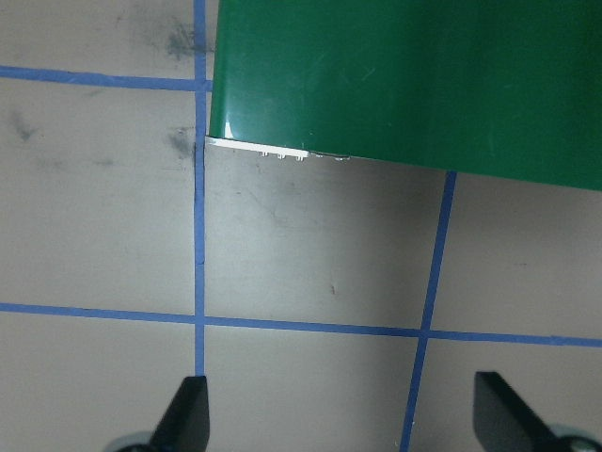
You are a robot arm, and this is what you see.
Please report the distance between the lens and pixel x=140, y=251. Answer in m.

0.428

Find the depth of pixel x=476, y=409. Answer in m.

0.143

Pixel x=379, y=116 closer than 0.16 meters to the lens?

No.

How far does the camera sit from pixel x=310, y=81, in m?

0.316

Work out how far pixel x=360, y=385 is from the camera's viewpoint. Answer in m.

0.474

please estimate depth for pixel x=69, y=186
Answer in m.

0.409

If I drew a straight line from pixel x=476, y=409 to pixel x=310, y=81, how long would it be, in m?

0.245

